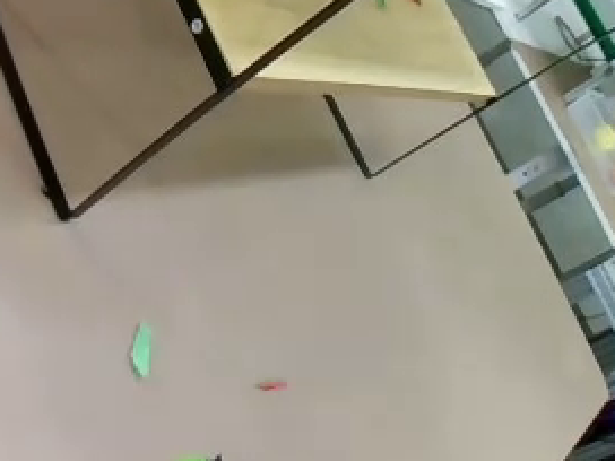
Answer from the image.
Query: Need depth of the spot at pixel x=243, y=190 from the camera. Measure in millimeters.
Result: 672
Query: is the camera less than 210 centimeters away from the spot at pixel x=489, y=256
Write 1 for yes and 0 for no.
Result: 1
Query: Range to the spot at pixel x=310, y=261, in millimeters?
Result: 699
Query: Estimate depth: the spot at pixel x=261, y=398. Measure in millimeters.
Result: 574
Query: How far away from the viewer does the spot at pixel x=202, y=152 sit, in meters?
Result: 0.653
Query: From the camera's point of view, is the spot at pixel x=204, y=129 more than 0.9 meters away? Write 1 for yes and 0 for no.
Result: 0
